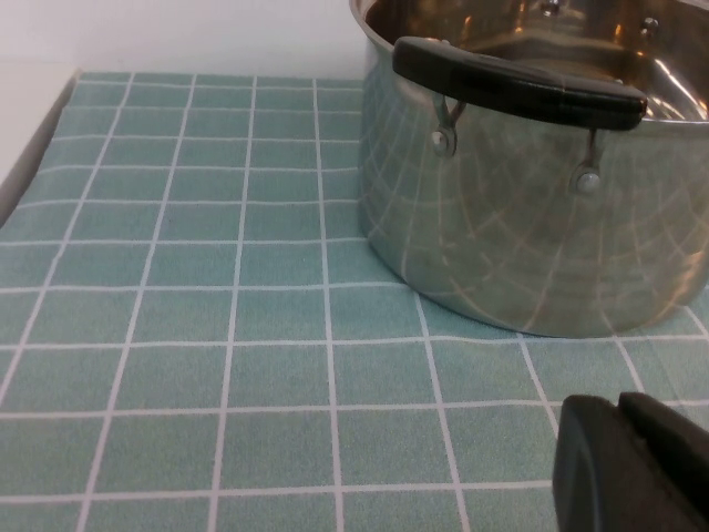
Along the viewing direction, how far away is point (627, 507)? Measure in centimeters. 7.7 centimeters from the camera.
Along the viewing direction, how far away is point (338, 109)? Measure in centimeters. 54.2 centimeters from the camera.
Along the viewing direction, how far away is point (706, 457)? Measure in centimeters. 8.8 centimeters from the camera.
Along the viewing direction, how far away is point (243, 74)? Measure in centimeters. 58.9 centimeters from the camera.
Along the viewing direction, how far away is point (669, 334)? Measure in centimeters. 35.4 centimeters from the camera.
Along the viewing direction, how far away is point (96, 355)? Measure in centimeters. 31.9 centimeters from the camera.
